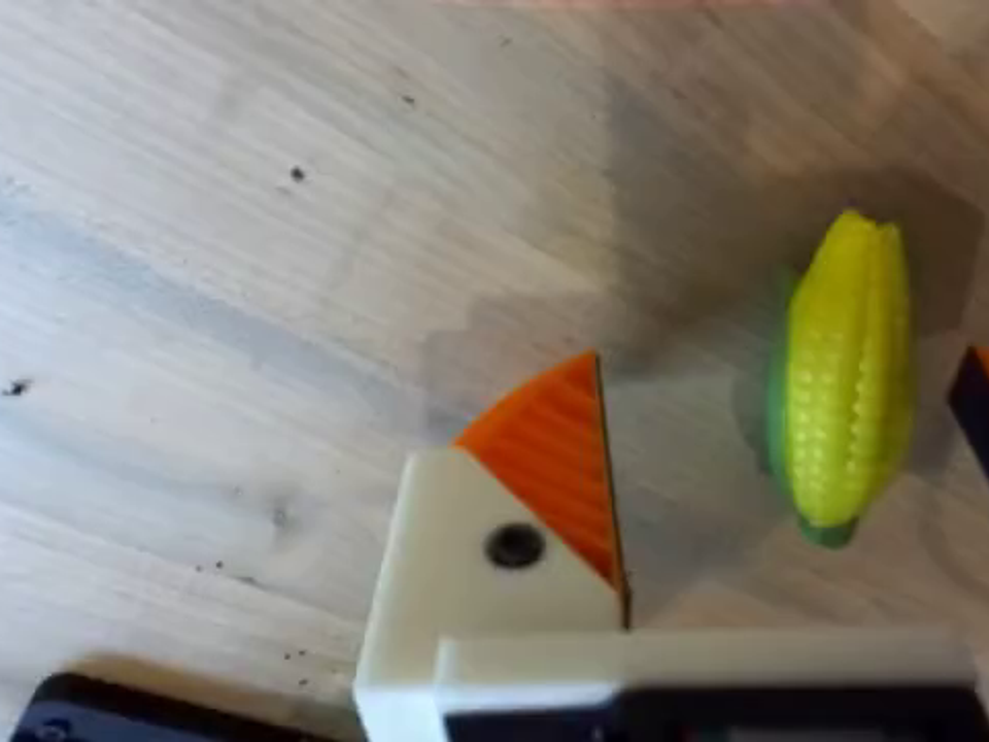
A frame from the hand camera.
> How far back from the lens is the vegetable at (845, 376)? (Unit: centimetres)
18.5 cm
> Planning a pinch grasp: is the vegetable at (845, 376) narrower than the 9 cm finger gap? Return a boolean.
true
